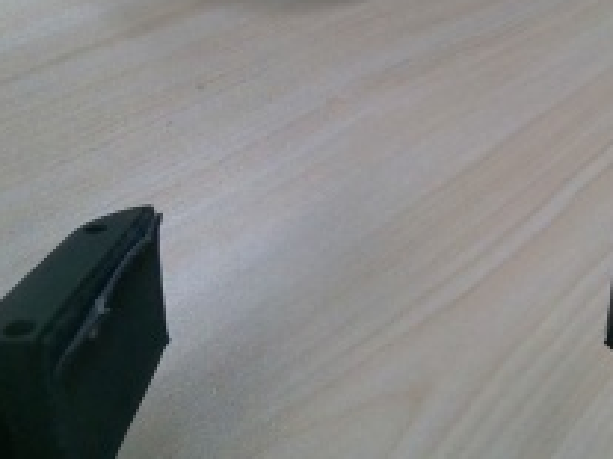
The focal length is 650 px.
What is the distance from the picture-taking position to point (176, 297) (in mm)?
147

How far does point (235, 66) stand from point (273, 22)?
0.02 meters

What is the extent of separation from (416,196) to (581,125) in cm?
7.3

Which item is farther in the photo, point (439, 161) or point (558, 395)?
point (439, 161)

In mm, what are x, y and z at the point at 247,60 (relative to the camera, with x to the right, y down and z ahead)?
(-17, -48, 182)

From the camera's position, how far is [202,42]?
181 millimetres

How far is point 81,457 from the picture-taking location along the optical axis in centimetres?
7.4

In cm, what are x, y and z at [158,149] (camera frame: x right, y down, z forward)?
(-3.7, -2.0, 16.2)

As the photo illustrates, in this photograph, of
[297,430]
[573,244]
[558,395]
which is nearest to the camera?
[297,430]

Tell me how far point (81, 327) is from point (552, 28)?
20.7 centimetres

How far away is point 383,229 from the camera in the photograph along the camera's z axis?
0.17 metres

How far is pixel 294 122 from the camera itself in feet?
0.58

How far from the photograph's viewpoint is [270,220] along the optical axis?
0.16 m

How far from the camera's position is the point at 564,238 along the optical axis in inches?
7.25

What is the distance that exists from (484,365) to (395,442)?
0.103 ft

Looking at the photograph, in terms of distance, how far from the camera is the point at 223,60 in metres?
0.18

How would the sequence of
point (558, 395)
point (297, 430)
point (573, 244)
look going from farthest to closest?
1. point (573, 244)
2. point (558, 395)
3. point (297, 430)

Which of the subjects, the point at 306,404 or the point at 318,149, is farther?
the point at 318,149

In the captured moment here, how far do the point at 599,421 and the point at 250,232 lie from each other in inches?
3.92

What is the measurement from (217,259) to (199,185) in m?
0.02

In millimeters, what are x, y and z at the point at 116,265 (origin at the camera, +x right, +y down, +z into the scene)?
(-25, 5, 86)

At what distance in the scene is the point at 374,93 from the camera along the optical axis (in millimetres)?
190
